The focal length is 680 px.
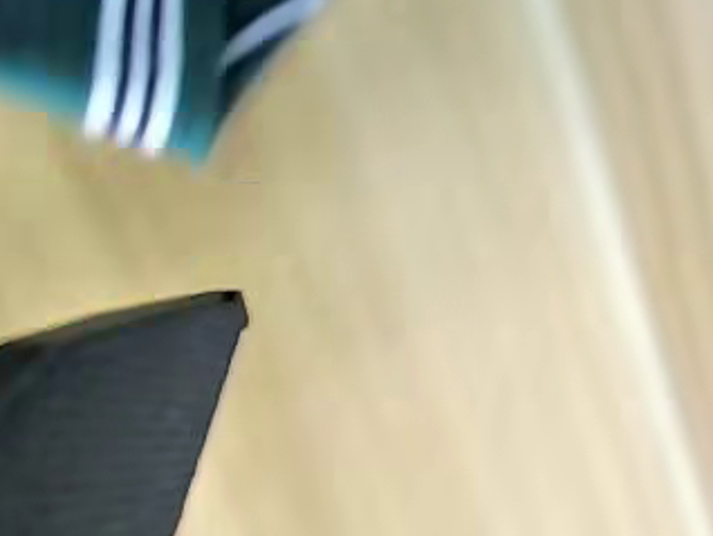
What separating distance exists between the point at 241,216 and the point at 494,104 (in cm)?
7.0

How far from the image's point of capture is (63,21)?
114 millimetres

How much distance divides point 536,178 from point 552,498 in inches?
3.30

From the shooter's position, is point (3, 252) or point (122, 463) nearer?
point (122, 463)

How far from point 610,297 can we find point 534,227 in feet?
0.117

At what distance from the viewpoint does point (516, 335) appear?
0.548 ft

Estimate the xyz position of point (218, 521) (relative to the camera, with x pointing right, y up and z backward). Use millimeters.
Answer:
(-24, -46, -132)

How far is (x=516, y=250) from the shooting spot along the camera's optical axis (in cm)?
16.7

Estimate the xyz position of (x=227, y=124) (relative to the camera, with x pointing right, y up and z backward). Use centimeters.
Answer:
(-2.3, 2.7, -13.4)

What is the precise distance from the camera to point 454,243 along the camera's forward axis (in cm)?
15.8

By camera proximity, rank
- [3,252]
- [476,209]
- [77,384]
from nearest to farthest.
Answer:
[77,384], [3,252], [476,209]

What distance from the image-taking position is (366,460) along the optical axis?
146mm

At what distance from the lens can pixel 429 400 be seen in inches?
6.07

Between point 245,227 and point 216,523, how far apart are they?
0.054 m

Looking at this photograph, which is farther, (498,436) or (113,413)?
(498,436)

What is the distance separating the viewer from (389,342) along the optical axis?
0.489ft

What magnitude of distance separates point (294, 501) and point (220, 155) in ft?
0.222

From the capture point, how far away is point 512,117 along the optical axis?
16.7cm

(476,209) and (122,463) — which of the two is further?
(476,209)

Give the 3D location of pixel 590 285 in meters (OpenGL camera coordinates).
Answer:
(0.065, -0.005, -0.181)

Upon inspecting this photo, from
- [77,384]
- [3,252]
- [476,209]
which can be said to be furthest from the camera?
[476,209]

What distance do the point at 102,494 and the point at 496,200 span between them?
11.2cm

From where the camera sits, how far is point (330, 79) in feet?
0.472
